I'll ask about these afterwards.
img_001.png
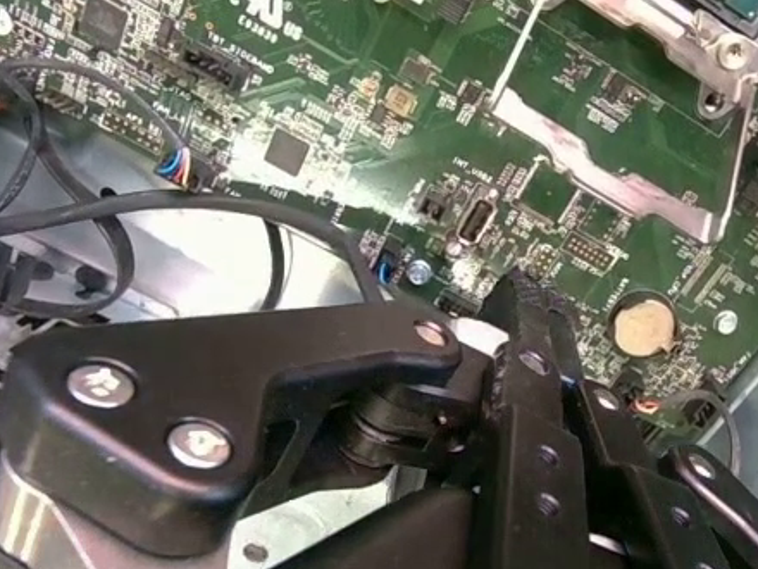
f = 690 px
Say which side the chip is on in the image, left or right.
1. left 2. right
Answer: 1
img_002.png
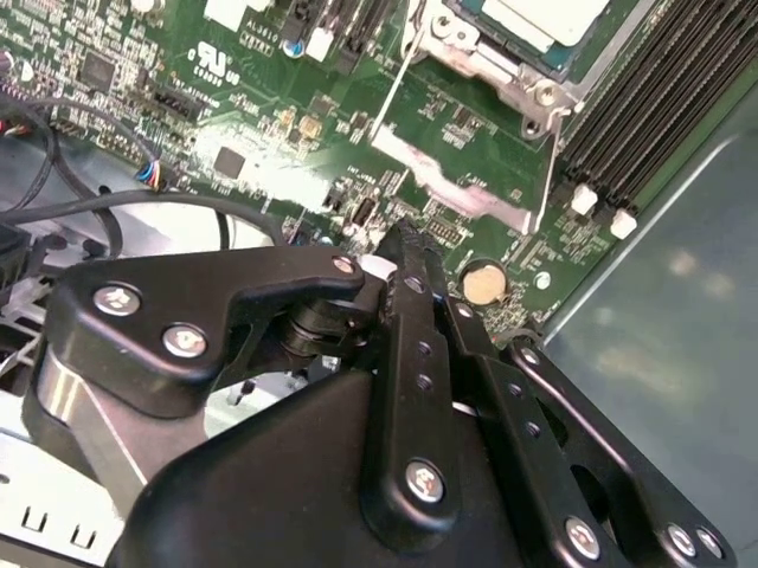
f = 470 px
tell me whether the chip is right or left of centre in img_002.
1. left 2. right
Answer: 2
